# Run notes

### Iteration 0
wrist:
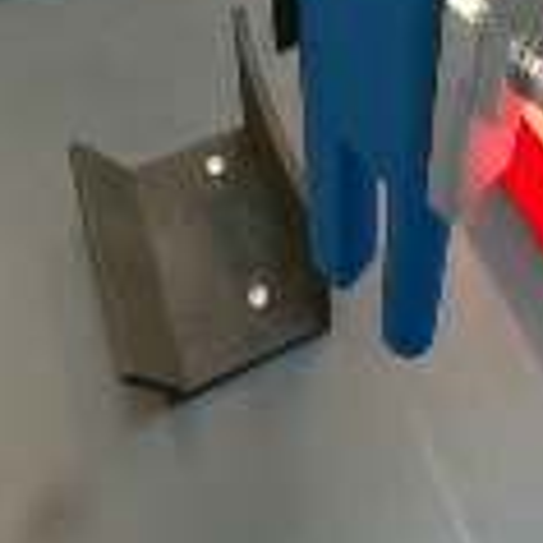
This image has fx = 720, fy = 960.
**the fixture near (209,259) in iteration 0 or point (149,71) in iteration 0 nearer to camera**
the fixture near (209,259) in iteration 0

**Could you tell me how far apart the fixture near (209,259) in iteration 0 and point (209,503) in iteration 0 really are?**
10.3 cm


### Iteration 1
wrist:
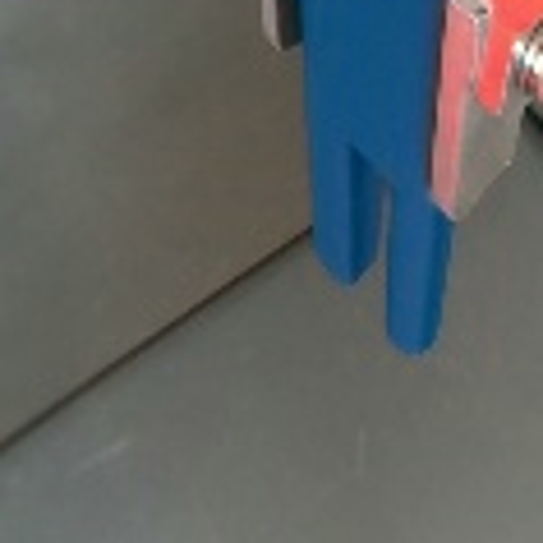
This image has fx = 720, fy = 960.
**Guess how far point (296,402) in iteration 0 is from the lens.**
36.6 cm

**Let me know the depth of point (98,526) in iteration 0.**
34.6 cm

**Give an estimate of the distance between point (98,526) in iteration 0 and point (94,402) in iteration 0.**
5.0 cm

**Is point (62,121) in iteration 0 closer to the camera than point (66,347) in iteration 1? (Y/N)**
N

